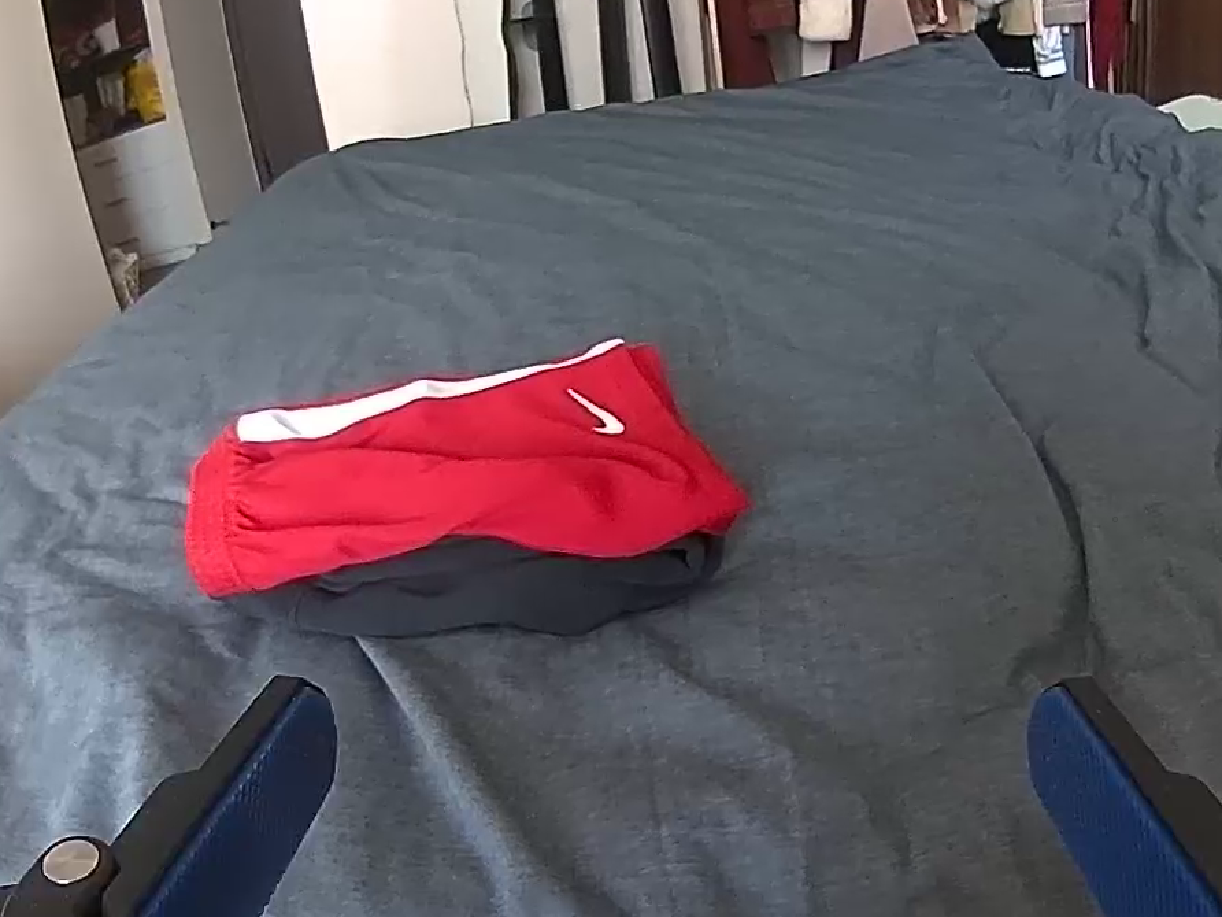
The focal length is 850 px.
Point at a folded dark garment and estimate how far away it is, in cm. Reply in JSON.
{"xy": [513, 594], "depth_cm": 41.1}
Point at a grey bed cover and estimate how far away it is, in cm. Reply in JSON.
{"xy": [826, 363], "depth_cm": 63.4}
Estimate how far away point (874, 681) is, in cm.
36.2
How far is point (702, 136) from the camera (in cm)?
131.8
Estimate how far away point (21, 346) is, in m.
2.026
